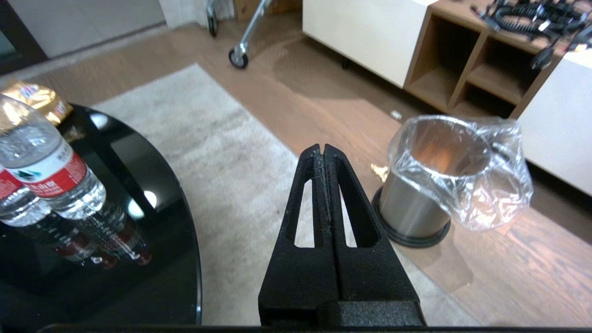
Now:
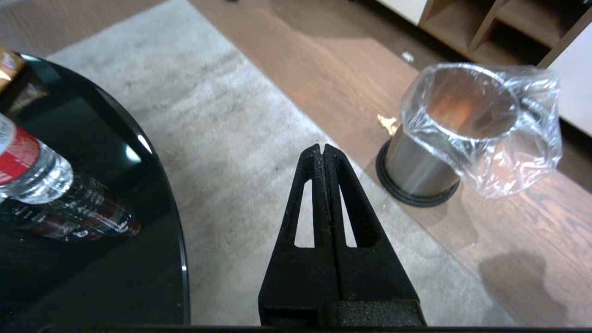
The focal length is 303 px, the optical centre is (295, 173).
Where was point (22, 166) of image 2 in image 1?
[72, 181]
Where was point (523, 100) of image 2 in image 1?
[494, 144]
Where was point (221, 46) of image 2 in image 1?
[230, 106]
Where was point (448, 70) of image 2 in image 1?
[428, 121]
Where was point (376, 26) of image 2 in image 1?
[367, 89]
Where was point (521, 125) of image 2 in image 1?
[494, 165]
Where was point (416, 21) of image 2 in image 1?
[401, 85]
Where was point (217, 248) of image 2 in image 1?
[218, 287]
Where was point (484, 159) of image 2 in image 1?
[464, 195]
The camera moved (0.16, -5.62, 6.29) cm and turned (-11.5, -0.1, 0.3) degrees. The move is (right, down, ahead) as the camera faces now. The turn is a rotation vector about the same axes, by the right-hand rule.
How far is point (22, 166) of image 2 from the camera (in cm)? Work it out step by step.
Same point in image 1: (72, 181)
Lens distortion: small
Corrected for the turn = (72, 181) rotated by (11.5, 0.1, -0.3) degrees = (69, 121)
Shift in x = 69 - 22 = 47 px
Pixels from centre = 69 - 295 = -226 px
Depth = (focal length × move right - pixels from centre × move ahead) / shift = (303 × 0.16 - (-226) × 6.29) / 47 = (48.48 - (-1421.54)) / 47 = 1470.02 / 47 = 31.3 cm
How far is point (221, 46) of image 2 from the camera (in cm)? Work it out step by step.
Same point in image 1: (230, 106)
Lens distortion: small
Corrected for the turn = (230, 106) rotated by (11.5, 0.1, -0.3) degrees = (226, 39)
Shift in y = 39 - 46 = -7 px, too small to triangulate
Estimated depth ≈ 114.3 cm
